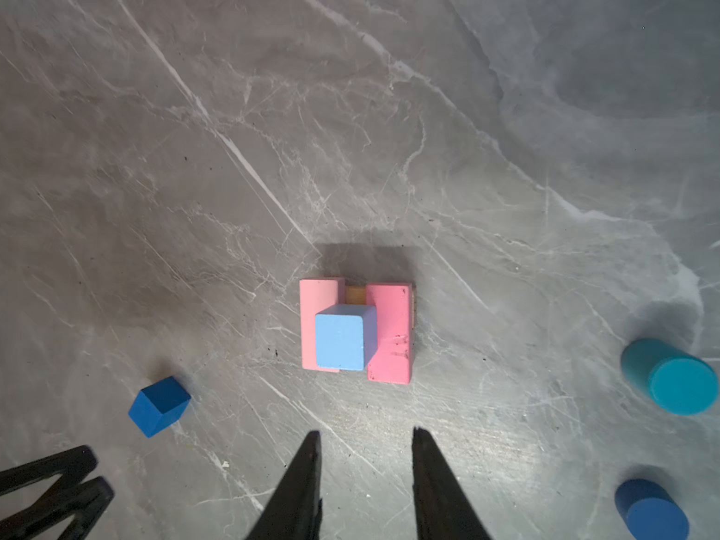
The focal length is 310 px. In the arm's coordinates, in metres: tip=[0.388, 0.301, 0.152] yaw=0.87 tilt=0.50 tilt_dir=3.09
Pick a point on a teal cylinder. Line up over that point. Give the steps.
Teal cylinder: pixel (669, 374)
Spot straight below the gripper: (424, 330)
Error right in the picture ~ 0.129 m
Error up in the picture ~ -0.004 m
Picture right, in the arm's axes = (cos(yaw), sin(yaw)) = (cos(0.87), sin(0.87)) = (0.645, 0.764)
Picture up, in the arm's axes = (-sin(yaw), cos(yaw)) = (-0.764, 0.645)
Move = error right * picture right + error up * picture up = 0.129 * (0.645, 0.764) + (-0.004) * (-0.764, 0.645) = (0.086, 0.096) m
Target = tip + move = (0.388, 0.301) + (0.086, 0.096) = (0.474, 0.397) m
Length of the move = sqrt(0.086**2 + 0.096**2) = 0.129 m
Lined up before the move (within 0.02 m)? 0.129 >= 0.02, so no
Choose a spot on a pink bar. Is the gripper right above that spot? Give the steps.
Pink bar: pixel (389, 368)
Spot straight below the gripper: (424, 330)
Error right in the picture ~ -0.019 m
Error up in the picture ~ -0.018 m
Picture right, in the arm's axes = (cos(yaw), sin(yaw)) = (cos(0.87), sin(0.87)) = (0.645, 0.764)
Picture up, in the arm's axes = (-sin(yaw), cos(yaw)) = (-0.764, 0.645)
Move = error right * picture right + error up * picture up = -0.019 * (0.645, 0.764) + (-0.018) * (-0.764, 0.645) = (0.001, -0.026) m
Target = tip + move = (0.388, 0.301) + (0.001, -0.026) = (0.389, 0.275) m
Length of the move = sqrt(0.001**2 + (-0.026)**2) = 0.026 m
Lined up (within 0.02 m)? 0.026 >= 0.02, so no
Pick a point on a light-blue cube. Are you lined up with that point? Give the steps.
Light-blue cube: pixel (346, 322)
Spot straight below the gripper: (424, 330)
Error right in the picture ~ -0.036 m
Error up in the picture ~ 0.017 m
Picture right, in the arm's axes = (cos(yaw), sin(yaw)) = (cos(0.87), sin(0.87)) = (0.645, 0.764)
Picture up, in the arm's axes = (-sin(yaw), cos(yaw)) = (-0.764, 0.645)
Move = error right * picture right + error up * picture up = -0.036 * (0.645, 0.764) + 0.017 * (-0.764, 0.645) = (-0.036, -0.017) m
Target = tip + move = (0.388, 0.301) + (-0.036, -0.017) = (0.352, 0.284) m
Length of the move = sqrt((-0.036)**2 + (-0.017)**2) = 0.040 m
Lined up (within 0.02 m)? 0.040 >= 0.02, so no
